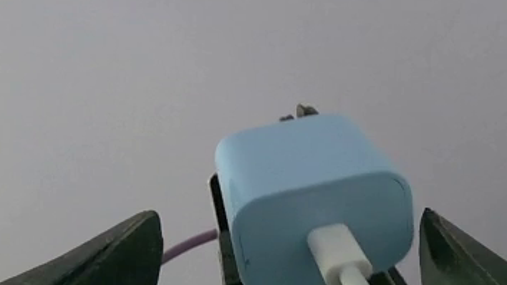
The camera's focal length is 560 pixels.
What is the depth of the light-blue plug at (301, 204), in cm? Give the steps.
True size ≈ 4.0 cm
Edges: (228, 221), (406, 182)
Size in pixels = √((406 − 228)² + (221 − 182)²) = 182 px
Distance from the camera = focal length × true size ÷ size in pixels = 560 × 4.0 ÷ 182 = 12.3 cm
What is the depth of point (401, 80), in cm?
59.6
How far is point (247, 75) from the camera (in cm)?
61.4
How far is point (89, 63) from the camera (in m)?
0.632
